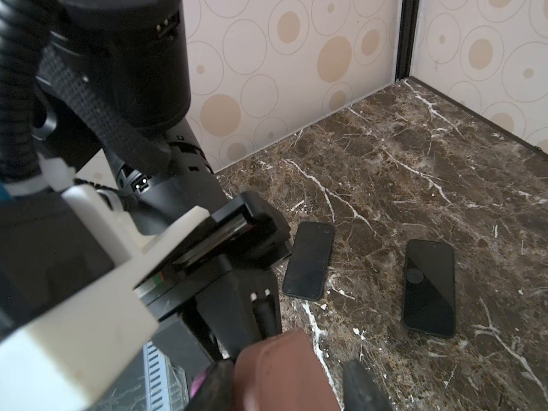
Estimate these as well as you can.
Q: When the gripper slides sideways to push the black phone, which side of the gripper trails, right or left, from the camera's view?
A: left
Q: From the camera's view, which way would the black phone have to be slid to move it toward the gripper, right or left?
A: left
